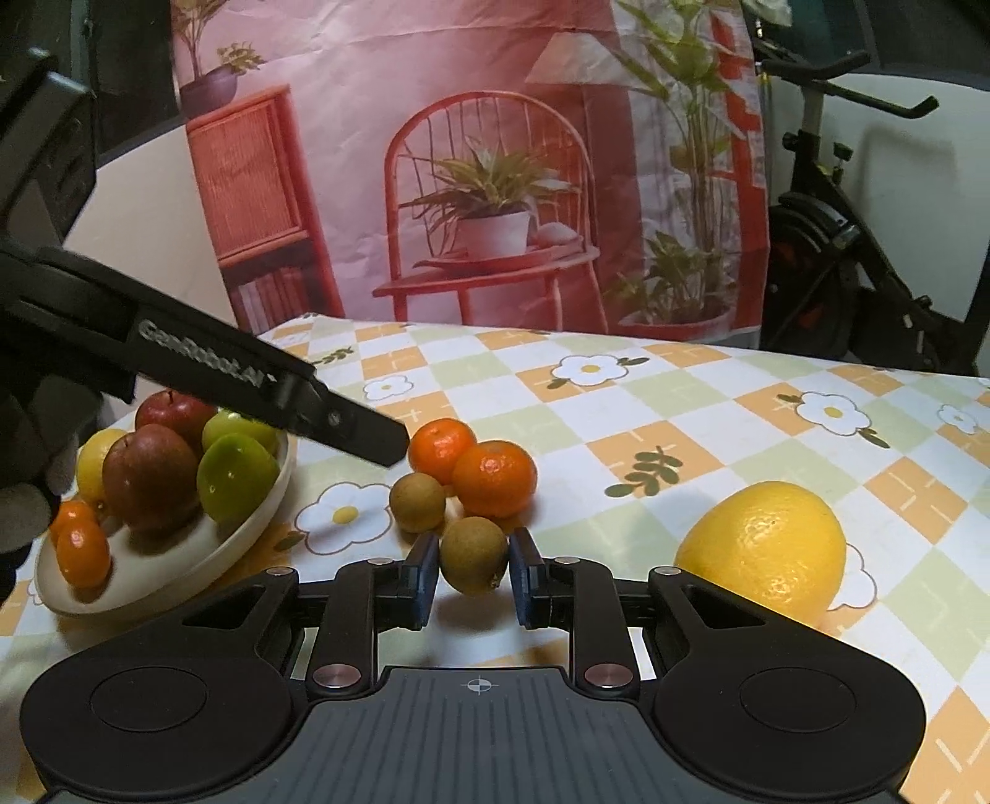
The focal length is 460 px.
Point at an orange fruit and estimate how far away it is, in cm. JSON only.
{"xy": [493, 478], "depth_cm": 19.9}
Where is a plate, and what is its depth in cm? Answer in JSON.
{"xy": [163, 565], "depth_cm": 20.4}
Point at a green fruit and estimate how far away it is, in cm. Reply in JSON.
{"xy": [239, 473], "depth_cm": 21.0}
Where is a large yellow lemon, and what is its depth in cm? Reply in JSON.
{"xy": [771, 542], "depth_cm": 10.9}
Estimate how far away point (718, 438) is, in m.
0.235
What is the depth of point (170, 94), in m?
0.809
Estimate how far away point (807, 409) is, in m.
0.241
